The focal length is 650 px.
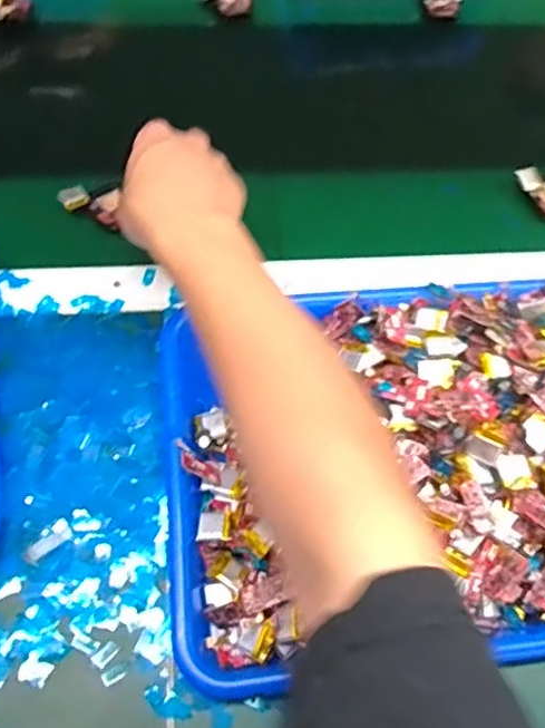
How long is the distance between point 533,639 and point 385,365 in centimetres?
18.5

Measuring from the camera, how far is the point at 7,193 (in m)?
0.526

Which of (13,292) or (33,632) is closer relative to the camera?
(33,632)

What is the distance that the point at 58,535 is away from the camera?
408 millimetres

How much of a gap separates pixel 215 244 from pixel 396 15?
475 millimetres

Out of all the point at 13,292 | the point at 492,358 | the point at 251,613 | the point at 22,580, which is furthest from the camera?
the point at 13,292

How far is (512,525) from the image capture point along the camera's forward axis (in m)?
0.378

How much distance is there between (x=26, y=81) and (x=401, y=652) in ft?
3.439

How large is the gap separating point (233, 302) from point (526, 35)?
1017 millimetres

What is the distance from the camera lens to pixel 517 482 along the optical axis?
0.380 metres

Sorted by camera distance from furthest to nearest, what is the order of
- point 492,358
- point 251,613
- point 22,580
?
point 492,358, point 22,580, point 251,613

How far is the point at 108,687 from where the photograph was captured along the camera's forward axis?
0.369 metres

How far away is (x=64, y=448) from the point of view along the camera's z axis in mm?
433

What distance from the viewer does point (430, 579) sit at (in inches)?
9.70

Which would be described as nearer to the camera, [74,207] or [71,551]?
[71,551]

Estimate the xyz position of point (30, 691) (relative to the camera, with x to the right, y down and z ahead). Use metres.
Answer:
(-0.135, 0.183, 0.366)

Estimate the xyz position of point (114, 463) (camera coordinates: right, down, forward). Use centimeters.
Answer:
(-10.3, 6.5, 43.0)

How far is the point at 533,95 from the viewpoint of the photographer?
1.172 m

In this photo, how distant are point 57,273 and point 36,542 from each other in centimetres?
20.0

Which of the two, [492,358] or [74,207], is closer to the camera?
[492,358]

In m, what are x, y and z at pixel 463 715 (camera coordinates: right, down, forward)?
(0.063, 0.116, 0.213)

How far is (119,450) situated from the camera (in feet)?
1.422

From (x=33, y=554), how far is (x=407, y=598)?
25.5 cm
